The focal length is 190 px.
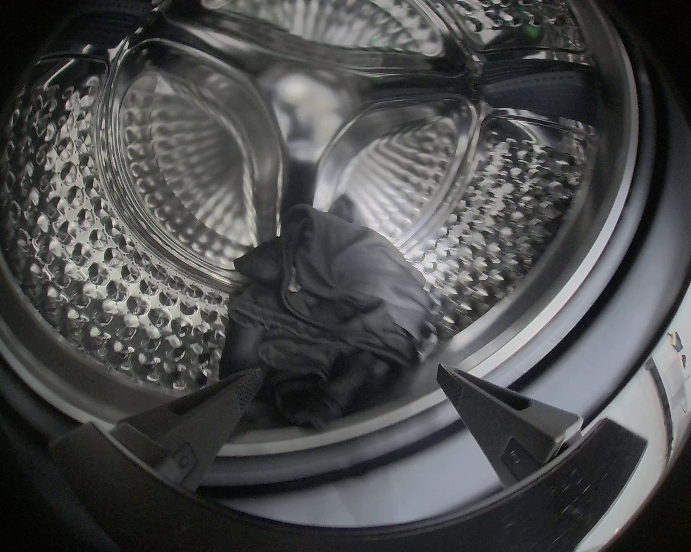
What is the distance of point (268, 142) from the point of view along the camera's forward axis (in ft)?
0.473

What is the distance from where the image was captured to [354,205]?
0.815ft

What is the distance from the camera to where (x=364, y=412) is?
94mm

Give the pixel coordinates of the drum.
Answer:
(143,237)

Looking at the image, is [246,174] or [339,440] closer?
[339,440]

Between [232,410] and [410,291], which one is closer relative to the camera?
[232,410]

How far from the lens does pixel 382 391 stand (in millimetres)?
108

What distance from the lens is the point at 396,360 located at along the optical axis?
0.124 meters

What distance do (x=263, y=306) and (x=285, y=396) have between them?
77 mm

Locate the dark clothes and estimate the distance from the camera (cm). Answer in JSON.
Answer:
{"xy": [332, 303], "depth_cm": 14.1}

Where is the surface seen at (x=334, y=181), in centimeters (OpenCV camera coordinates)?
(-1.3, -10.6, 19.7)

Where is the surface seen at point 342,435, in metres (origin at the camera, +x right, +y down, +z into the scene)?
(-0.002, 0.085, 0.080)

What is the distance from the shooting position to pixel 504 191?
18.2 cm

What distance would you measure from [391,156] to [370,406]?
263mm

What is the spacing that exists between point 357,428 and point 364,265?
11.8cm

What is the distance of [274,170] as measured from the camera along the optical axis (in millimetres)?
164

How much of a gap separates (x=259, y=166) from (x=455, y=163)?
26.7 cm

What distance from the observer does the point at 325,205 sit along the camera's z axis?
0.704 feet
